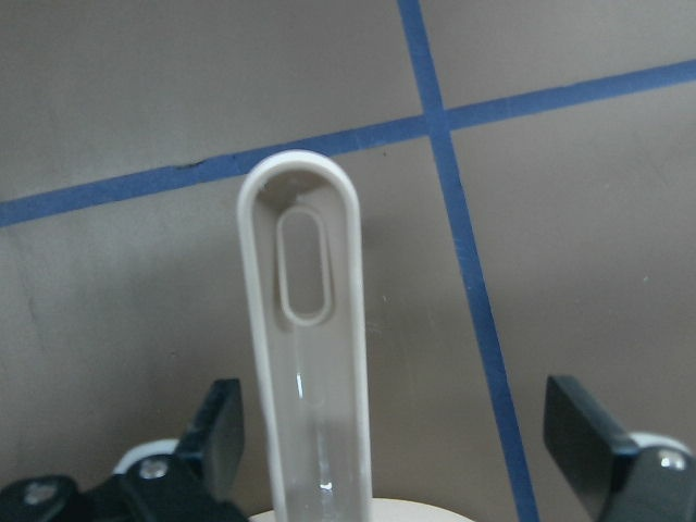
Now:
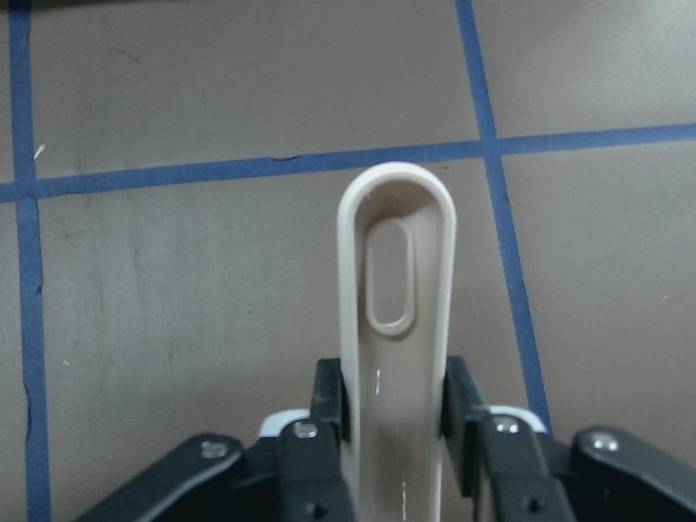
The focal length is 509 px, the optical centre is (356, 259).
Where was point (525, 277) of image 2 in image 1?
[485, 275]
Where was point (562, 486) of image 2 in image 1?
on the gripper
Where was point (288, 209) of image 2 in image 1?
[201, 227]
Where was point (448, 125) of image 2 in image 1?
[383, 100]
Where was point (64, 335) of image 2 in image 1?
out of view
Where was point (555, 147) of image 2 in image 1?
[514, 112]
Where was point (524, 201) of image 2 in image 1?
[480, 184]
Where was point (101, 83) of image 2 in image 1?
out of view
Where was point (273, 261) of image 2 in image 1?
[191, 291]
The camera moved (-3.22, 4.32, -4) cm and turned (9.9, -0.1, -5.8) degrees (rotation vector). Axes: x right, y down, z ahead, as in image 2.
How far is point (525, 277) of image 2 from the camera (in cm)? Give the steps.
In image 1: (485, 275)
Lens distortion: small
Without the rotation = (485, 275) rotated by (-9.9, 0.1, 5.8) degrees = (482, 378)
Shift in y = 378 - 277 = 101 px
Pixels from centre = 378 - 259 = 119 px
Depth = (focal length · move down - pixels from centre · move ahead) / shift = (509 · 4.32 - 119 · (-4)) / 101 = (2198.88 - (-476)) / 101 = 2674.88 / 101 = 26.5 cm
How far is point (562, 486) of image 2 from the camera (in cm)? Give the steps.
In image 1: it moves with the camera, so can't triangulate
Depth ≈ 8.1 cm
